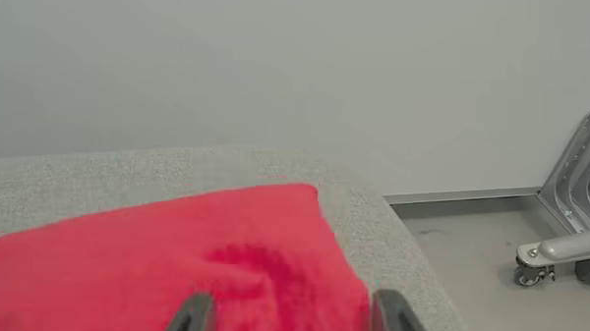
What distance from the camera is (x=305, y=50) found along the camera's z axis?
0.620 metres

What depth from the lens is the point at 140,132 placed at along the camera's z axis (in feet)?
2.112

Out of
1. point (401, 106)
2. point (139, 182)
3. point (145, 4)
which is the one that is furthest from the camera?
point (401, 106)

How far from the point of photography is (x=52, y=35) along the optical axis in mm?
541

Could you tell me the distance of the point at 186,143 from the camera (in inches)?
26.31

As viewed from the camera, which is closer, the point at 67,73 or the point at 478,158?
the point at 67,73

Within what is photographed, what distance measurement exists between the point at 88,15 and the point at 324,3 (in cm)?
26.3

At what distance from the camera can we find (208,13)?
0.566 metres

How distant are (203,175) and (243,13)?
0.935 feet

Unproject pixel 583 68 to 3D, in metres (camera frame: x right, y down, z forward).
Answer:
(0.429, -0.144, 0.742)

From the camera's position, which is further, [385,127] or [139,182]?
[385,127]

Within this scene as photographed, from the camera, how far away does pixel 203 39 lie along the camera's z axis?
1.915ft

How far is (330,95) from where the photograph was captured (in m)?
0.671

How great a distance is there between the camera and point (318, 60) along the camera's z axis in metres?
0.633

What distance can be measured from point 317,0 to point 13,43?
0.341m

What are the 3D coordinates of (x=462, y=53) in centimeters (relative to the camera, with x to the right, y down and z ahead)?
(22.5, -14.9, 67.4)

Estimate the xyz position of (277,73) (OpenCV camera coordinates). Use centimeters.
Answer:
(-2.2, -11.6, 63.2)

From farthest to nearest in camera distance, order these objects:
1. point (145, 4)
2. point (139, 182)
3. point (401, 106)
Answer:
1. point (401, 106)
2. point (145, 4)
3. point (139, 182)

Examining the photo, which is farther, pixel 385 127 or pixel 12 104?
pixel 385 127

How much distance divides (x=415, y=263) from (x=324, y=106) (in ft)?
1.312

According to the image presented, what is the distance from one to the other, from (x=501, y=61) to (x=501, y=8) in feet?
0.272

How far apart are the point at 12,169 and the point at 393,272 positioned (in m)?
0.266

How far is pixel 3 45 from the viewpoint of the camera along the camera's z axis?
1.758 feet
